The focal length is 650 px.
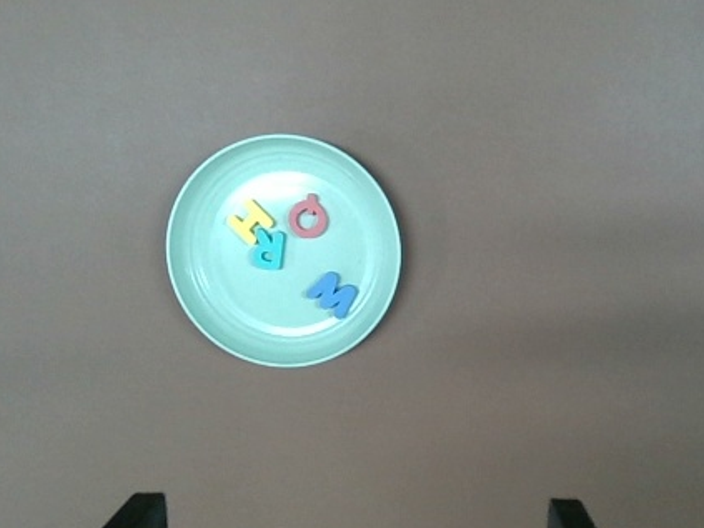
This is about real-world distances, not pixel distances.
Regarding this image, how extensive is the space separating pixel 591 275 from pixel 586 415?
133 mm

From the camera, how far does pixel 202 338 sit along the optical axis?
60.0cm

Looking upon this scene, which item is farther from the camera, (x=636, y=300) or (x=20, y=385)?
(x=20, y=385)

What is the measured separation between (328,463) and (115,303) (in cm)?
24.6

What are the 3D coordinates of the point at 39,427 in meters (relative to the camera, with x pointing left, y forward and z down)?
(0.295, 0.624, 0.155)

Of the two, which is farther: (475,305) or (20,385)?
(20,385)

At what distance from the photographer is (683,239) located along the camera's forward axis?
0.56m

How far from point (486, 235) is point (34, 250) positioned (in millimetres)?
406

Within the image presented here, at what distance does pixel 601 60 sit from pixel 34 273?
0.54 meters

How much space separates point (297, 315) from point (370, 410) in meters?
0.11

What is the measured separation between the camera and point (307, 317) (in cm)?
58.1

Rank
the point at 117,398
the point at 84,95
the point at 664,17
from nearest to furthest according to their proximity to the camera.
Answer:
the point at 664,17
the point at 84,95
the point at 117,398

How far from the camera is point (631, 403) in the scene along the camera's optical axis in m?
0.58

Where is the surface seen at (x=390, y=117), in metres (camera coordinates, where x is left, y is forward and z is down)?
(-0.034, 0.561, -0.126)

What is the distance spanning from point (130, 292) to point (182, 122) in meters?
0.16

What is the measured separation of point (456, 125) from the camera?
55.8cm

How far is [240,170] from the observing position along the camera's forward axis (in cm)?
56.4

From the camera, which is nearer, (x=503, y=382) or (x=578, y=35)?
(x=578, y=35)

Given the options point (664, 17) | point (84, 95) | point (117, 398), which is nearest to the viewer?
point (664, 17)

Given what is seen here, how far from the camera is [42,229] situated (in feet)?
1.95

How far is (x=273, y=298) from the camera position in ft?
1.91

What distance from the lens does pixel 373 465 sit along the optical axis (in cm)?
60.8

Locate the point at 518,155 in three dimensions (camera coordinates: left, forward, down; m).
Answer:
(-0.146, 0.558, -0.094)
